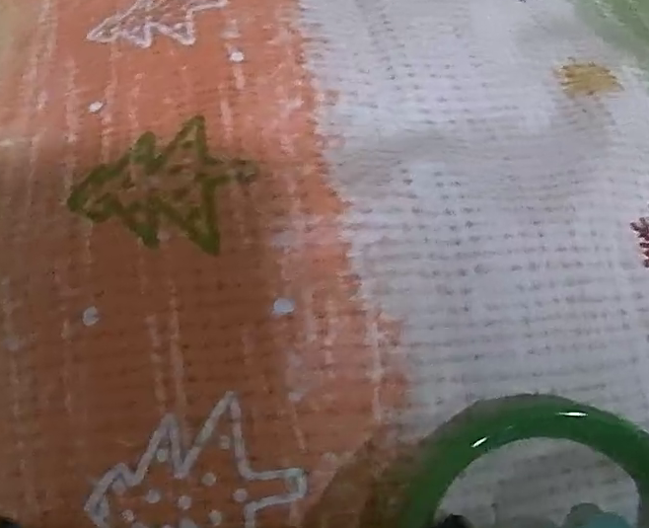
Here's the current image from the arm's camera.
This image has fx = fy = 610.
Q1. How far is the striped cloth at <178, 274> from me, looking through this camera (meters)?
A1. Roughly 0.127 m from the viewpoint.

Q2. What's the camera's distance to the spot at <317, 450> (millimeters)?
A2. 112 mm from the camera.

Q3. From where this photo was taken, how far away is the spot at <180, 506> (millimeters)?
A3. 103 mm, roughly.

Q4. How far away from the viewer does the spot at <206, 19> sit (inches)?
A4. Around 6.8 in.

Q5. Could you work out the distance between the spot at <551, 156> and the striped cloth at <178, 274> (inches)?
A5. About 4.2 in apart.

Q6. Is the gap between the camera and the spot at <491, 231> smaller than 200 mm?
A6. yes

